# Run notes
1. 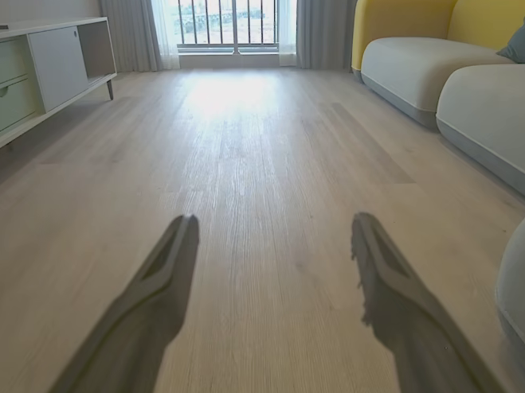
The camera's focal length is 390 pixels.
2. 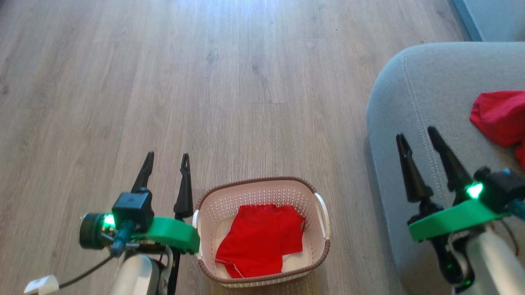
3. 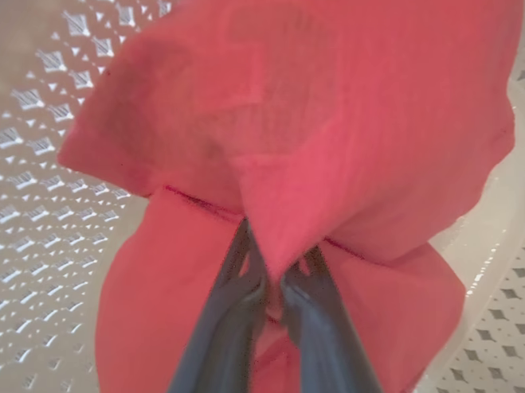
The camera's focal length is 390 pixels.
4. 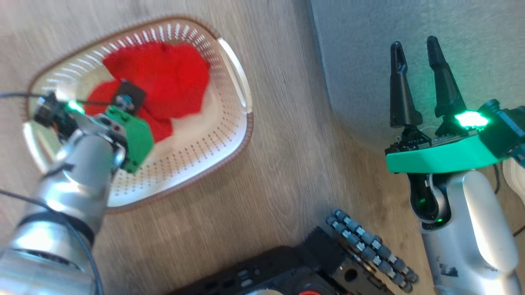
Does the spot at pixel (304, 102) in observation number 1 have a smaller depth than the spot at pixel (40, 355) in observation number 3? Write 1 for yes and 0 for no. 0
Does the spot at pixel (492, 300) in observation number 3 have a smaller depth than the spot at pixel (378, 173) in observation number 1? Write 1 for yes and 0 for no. 1
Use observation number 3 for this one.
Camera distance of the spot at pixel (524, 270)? 0.19 meters
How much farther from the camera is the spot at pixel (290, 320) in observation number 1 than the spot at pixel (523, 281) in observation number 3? 0.64 meters
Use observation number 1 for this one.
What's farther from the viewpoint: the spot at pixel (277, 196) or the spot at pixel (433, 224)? The spot at pixel (277, 196)
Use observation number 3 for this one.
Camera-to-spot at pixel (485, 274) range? 0.21 meters
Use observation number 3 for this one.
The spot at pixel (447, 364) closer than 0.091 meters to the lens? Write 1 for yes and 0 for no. 0
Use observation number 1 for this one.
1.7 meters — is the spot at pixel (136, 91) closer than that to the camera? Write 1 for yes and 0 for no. 0
